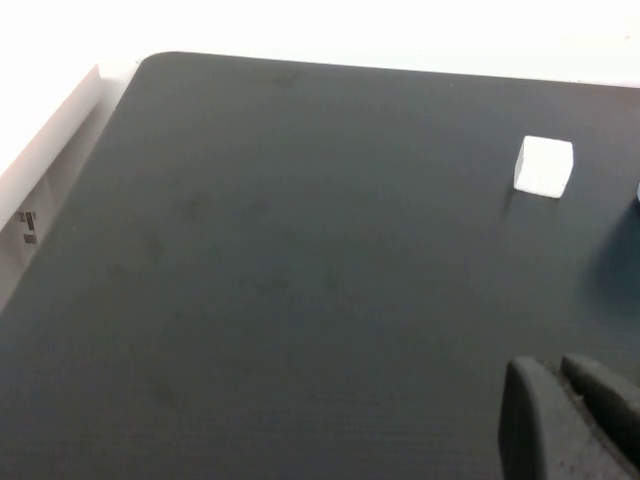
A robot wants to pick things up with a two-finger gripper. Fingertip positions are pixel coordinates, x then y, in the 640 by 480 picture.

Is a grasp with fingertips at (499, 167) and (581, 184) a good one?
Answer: Yes

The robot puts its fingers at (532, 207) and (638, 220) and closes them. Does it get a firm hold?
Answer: No

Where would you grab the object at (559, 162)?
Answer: [[501, 164], [579, 179]]

